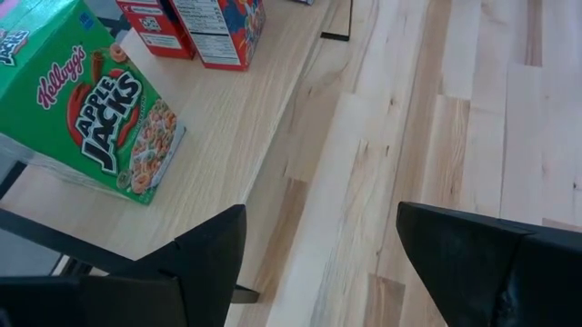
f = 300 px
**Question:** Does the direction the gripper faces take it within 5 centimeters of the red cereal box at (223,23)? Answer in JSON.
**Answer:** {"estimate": false}

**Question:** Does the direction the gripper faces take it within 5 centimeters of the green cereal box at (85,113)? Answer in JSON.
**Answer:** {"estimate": false}

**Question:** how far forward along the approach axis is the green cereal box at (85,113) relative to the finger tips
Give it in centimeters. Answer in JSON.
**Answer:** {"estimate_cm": 5.8}

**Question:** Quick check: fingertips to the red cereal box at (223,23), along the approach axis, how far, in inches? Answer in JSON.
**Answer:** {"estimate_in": 5.8}

